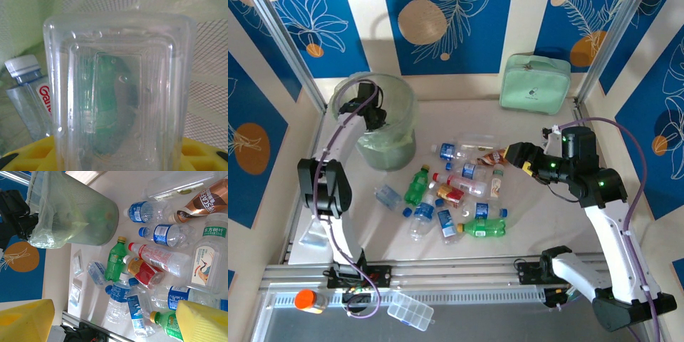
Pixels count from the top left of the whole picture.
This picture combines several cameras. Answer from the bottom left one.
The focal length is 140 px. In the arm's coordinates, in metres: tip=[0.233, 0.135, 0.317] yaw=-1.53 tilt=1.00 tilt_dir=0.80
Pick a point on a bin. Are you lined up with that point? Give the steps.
Bin: pixel (89, 213)
Going straight down, the gripper lands at: (211, 292)
Gap right in the picture ≈ -0.295 m
Gap up in the picture ≈ 0.240 m
Picture right, in the arm's axes = (cos(yaw), sin(yaw)) = (cos(-1.53), sin(-1.53)) = (0.041, -0.999)
Picture up, in the arm's axes = (-sin(yaw), cos(yaw)) = (0.999, 0.041)
Move = gap right * picture right + gap up * picture up = -0.295 * (0.041, -0.999) + 0.240 * (0.999, 0.041) = (0.228, 0.305) m
Goal = tip + move = (0.233, 0.135) + (0.228, 0.305) = (0.461, 0.440) m
Distance to move = sqrt(0.228^2 + 0.305^2) = 0.381 m
Lined up (within 0.02 m)? 0.381 >= 0.02, so no
